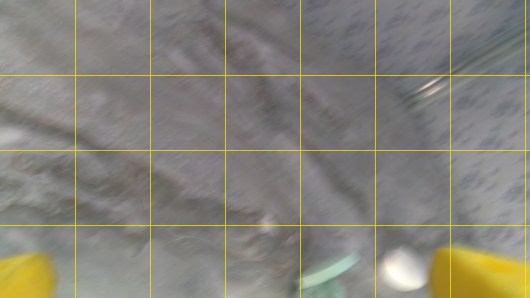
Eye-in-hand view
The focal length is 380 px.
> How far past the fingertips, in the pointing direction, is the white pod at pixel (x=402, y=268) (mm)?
240 mm
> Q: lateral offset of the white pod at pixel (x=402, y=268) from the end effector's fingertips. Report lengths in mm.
Right 184 mm
